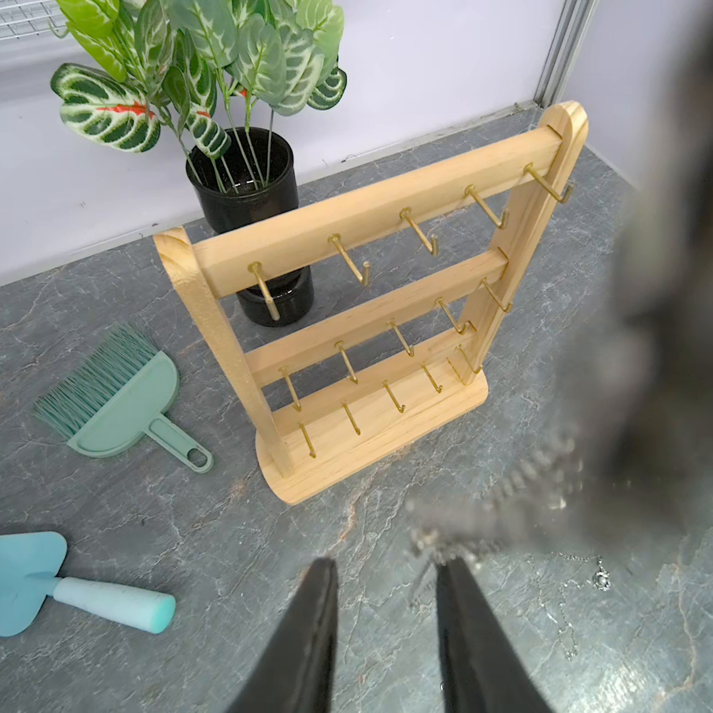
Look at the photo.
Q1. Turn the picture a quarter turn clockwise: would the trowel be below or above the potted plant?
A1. above

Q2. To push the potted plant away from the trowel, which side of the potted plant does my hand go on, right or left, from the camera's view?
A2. left

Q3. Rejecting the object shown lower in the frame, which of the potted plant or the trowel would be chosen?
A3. the potted plant

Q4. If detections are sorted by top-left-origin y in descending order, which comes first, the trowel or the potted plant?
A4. the trowel

